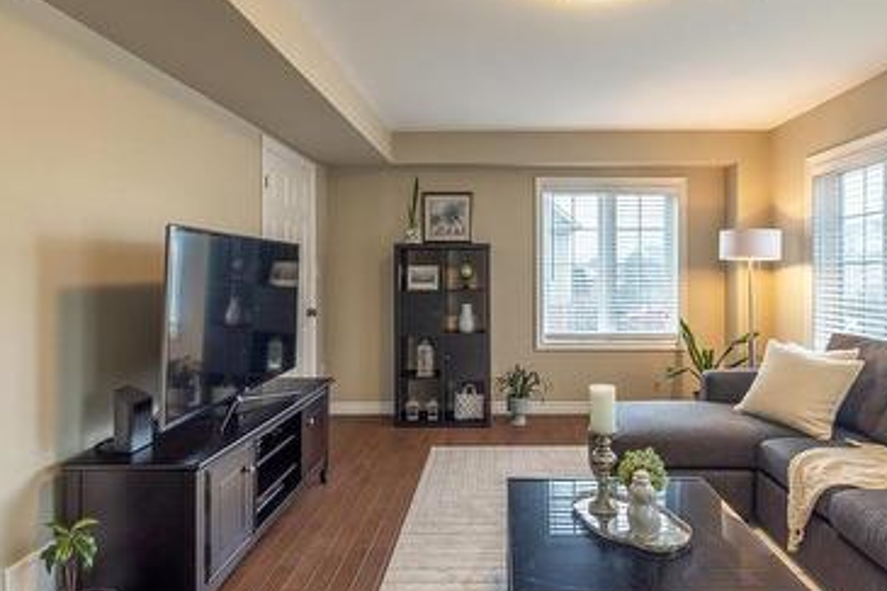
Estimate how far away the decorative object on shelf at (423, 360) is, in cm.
502.0
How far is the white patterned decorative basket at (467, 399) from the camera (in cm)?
494.1
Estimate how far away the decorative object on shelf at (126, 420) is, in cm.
205.1
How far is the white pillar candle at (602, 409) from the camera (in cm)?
196.4
